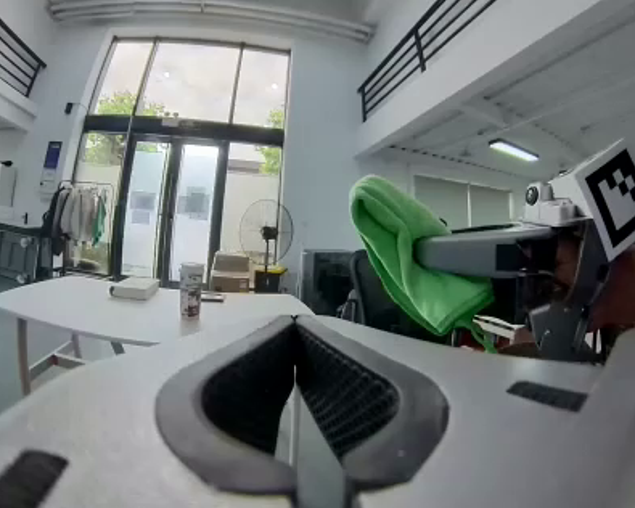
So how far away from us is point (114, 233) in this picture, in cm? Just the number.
304.9

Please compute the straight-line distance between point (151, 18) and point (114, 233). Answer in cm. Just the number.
398.1

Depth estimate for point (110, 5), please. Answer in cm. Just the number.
183.2

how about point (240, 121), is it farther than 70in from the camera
yep

